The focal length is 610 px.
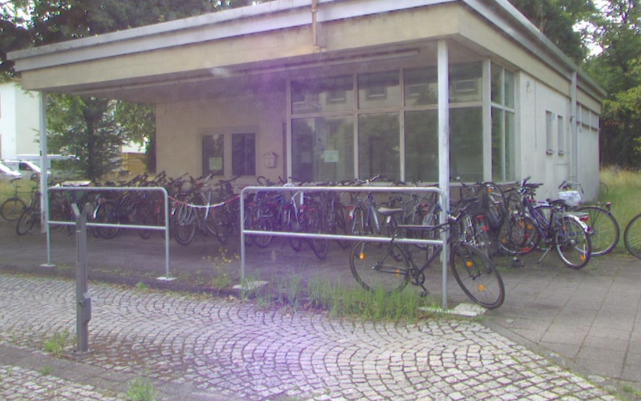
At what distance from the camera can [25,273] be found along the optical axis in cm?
889

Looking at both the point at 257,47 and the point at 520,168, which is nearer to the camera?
the point at 257,47

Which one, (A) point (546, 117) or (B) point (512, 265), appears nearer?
(B) point (512, 265)

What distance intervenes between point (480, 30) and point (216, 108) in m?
7.98

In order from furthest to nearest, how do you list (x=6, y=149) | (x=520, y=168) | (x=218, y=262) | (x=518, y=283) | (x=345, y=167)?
(x=6, y=149), (x=345, y=167), (x=520, y=168), (x=218, y=262), (x=518, y=283)

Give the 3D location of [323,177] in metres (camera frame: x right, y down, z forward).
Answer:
(0.05, -0.43, 11.63)

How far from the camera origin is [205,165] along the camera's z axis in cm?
1573

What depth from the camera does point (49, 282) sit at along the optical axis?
8.25 meters

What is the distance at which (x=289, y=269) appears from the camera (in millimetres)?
8245

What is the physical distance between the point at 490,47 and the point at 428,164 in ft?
19.0

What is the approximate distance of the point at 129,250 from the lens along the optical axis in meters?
10.2

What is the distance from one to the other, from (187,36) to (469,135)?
7282 millimetres

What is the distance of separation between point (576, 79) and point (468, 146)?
163 inches

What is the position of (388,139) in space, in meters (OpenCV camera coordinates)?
(1.67, -1.46, 15.12)

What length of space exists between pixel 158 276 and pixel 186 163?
8129 mm

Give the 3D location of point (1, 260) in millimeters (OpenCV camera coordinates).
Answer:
(-5183, 932, 9571)

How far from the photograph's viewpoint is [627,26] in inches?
1530

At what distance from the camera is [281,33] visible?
30.8ft

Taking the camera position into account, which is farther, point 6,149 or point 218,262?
point 6,149

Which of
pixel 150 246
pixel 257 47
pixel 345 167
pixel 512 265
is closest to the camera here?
pixel 512 265

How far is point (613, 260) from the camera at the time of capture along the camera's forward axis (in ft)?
28.8

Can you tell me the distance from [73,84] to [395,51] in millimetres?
6745

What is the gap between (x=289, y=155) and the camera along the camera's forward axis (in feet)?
47.1
